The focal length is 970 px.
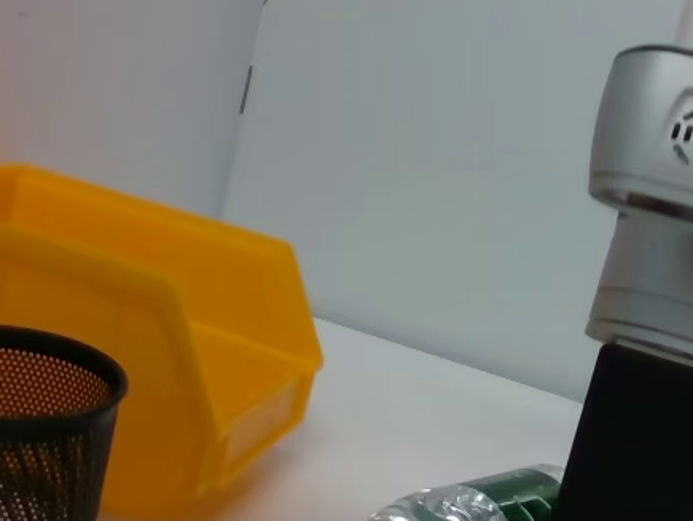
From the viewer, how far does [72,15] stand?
60.2cm

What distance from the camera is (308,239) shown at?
0.88 meters

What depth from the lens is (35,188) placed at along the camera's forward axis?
0.58 m

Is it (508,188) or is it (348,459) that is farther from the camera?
(508,188)

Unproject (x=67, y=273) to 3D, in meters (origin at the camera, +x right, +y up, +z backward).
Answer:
(-0.126, -0.006, -0.440)

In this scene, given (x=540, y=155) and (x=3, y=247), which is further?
(x=540, y=155)

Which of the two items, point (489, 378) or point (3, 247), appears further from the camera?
point (489, 378)

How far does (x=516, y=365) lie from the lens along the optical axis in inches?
33.12

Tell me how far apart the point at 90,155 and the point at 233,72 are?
0.707 ft

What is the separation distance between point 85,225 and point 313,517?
218 mm

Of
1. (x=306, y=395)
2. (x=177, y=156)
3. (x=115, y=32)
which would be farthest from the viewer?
(x=177, y=156)

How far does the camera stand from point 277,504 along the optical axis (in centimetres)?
51.0

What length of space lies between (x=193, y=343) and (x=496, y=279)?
0.45 m

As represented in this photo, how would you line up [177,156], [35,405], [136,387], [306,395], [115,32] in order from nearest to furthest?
[35,405] < [136,387] < [306,395] < [115,32] < [177,156]

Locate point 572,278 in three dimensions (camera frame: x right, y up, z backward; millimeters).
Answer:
(190, -15, -818)

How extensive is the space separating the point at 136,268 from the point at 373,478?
21.5 centimetres

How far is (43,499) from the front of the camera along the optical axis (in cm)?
31.3

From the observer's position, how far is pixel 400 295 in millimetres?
864

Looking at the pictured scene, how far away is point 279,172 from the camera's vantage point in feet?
2.90

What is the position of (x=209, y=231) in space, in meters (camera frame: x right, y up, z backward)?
(-0.079, 0.017, -0.558)

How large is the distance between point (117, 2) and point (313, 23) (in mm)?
246

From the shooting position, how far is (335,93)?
33.73 inches

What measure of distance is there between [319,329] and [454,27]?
0.28 meters
